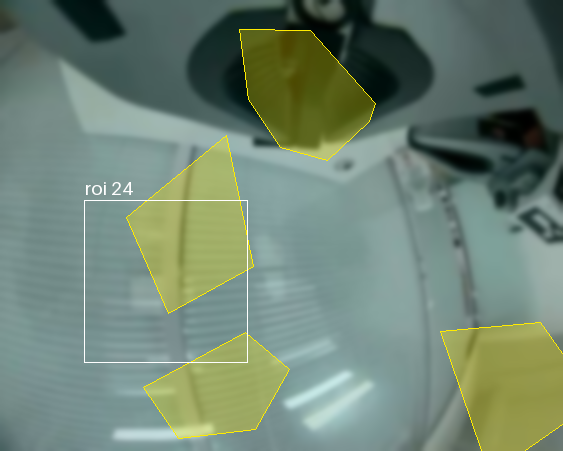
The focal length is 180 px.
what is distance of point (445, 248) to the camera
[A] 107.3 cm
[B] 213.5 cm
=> A
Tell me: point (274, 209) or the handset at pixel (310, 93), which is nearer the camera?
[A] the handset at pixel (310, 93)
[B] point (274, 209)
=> A
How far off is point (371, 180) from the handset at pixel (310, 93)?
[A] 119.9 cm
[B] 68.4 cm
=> B
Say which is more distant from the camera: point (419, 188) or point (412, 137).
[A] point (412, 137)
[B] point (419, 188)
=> B
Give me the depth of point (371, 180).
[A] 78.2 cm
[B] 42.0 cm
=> A
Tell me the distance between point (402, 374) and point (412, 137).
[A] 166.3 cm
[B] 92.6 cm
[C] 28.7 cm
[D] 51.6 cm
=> B
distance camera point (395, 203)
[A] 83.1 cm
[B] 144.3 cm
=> A
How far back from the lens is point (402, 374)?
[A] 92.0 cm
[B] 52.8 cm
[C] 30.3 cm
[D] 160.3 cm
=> B
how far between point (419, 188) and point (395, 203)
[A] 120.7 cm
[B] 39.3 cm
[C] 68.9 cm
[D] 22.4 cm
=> C
